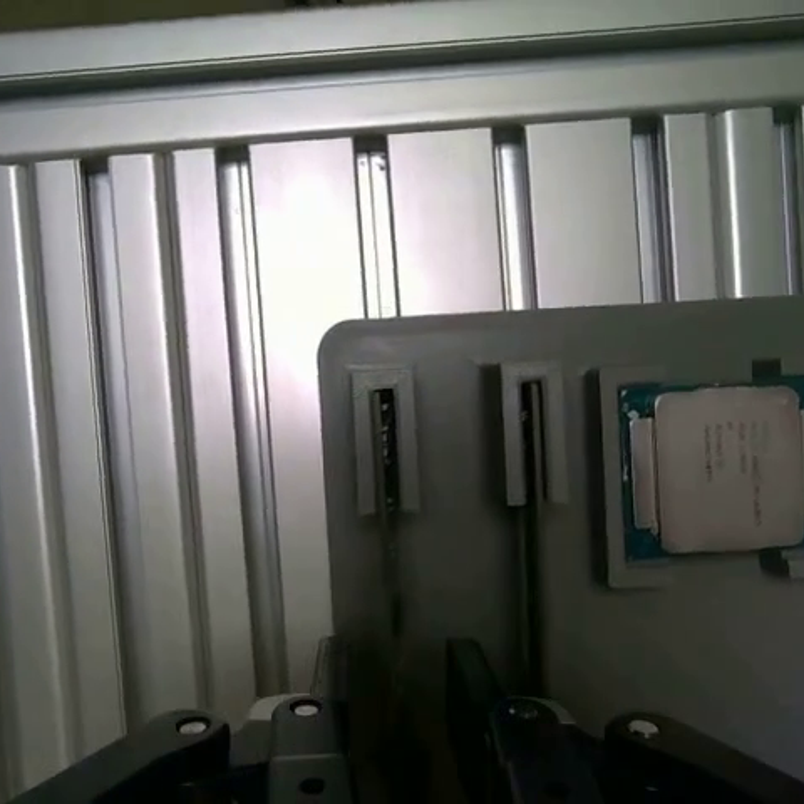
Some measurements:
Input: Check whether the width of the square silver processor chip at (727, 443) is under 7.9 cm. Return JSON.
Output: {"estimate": true}
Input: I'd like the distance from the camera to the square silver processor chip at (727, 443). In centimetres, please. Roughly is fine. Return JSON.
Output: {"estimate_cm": 17}
